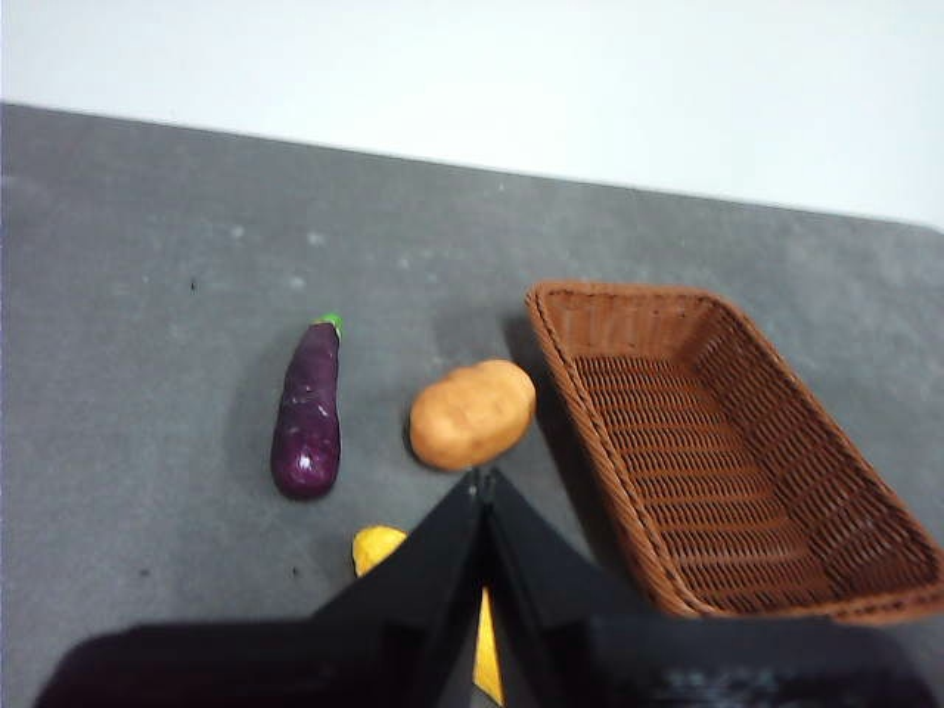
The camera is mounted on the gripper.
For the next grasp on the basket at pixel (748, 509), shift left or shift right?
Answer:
right
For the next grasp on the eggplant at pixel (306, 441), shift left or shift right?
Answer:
left
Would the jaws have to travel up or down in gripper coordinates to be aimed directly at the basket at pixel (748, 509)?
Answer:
down
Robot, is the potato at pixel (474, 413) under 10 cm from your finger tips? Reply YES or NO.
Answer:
NO
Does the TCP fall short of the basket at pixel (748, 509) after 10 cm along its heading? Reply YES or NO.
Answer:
YES
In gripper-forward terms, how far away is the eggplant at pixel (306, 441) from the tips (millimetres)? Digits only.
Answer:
224
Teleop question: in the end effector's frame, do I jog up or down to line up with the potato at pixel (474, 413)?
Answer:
down
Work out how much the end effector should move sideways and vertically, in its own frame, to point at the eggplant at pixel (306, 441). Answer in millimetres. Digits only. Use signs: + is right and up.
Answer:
-100, -107
